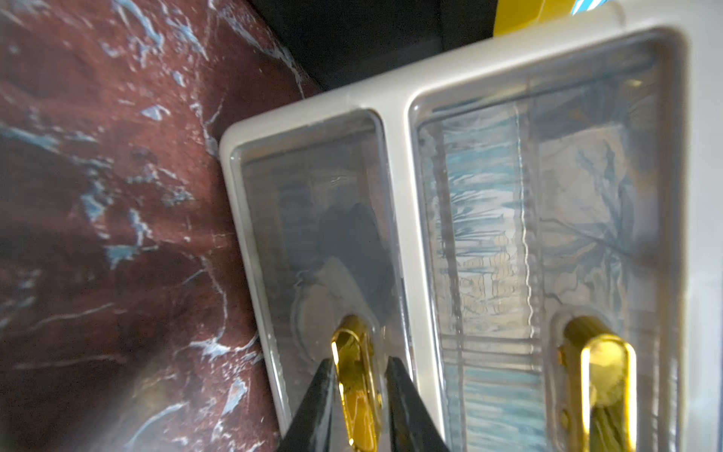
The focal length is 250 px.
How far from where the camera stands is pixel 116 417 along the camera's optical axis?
76 millimetres

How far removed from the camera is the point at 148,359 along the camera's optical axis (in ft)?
0.280

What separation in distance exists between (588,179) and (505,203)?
0.078 feet

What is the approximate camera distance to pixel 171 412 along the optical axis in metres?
0.090

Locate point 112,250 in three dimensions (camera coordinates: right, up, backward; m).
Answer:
(-0.078, -0.007, -0.079)

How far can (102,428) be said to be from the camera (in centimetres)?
7.3

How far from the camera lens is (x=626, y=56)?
69 mm

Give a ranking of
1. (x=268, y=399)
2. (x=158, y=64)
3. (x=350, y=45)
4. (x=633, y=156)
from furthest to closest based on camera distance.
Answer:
1. (x=350, y=45)
2. (x=268, y=399)
3. (x=158, y=64)
4. (x=633, y=156)

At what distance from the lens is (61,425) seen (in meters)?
0.066

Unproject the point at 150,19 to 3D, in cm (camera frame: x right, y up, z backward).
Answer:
(-8.0, 7.4, -9.6)

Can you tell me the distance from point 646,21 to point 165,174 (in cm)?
15.4

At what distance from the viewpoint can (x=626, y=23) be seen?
0.216 feet

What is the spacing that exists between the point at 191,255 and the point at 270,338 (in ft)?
0.167

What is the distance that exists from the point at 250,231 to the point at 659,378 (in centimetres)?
15.6

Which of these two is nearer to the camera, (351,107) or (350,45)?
(351,107)

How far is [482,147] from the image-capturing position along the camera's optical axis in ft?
0.271

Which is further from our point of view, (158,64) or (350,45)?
(350,45)

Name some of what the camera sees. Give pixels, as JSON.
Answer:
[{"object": "lowest drawer", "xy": [309, 219]}]
